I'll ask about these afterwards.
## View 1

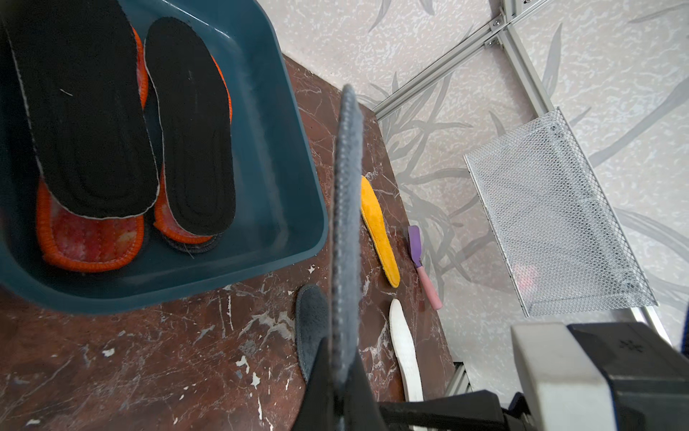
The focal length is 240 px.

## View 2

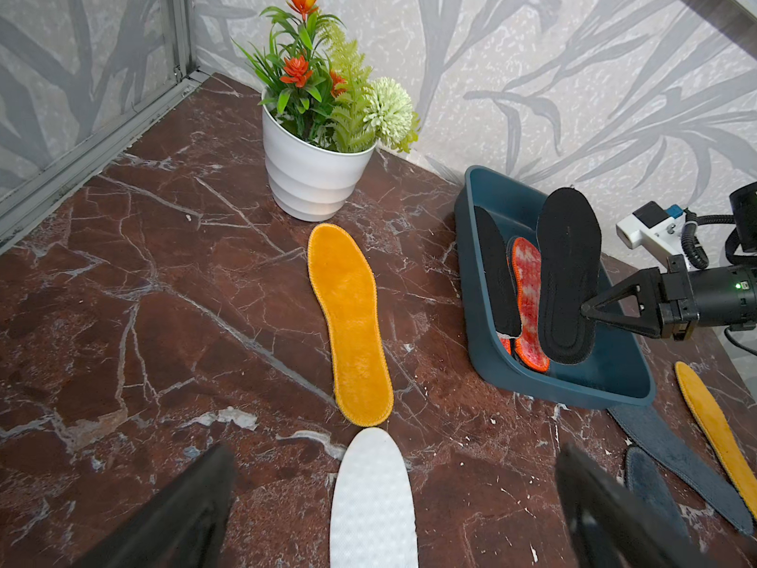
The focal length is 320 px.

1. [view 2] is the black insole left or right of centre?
Right
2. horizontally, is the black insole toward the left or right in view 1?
Left
